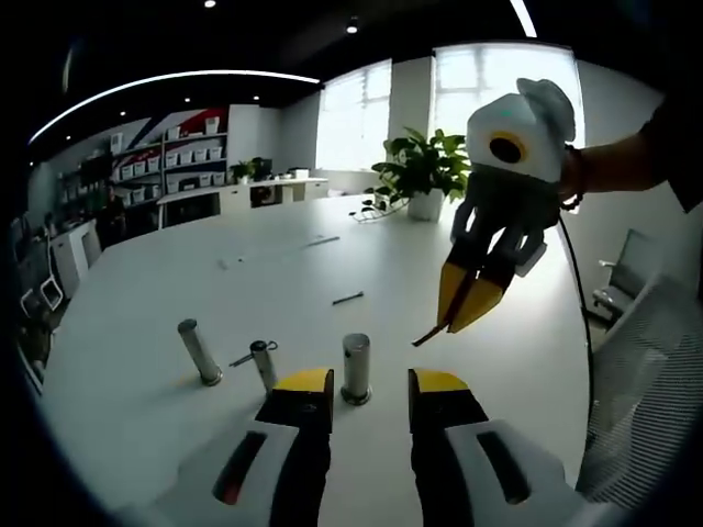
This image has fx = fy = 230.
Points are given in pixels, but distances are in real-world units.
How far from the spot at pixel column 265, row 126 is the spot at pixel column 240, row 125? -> Approximately 25.9 in
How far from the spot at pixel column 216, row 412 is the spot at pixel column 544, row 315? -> Approximately 17.7 in
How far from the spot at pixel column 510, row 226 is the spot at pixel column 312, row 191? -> Approximately 135.8 in
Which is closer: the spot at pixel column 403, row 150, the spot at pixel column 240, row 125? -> The spot at pixel column 403, row 150
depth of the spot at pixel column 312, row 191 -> Approximately 129.6 in
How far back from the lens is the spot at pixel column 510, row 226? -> Approximately 5.9 in
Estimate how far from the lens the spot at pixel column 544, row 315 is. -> Approximately 11.6 in
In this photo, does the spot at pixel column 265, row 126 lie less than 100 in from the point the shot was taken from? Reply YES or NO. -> NO
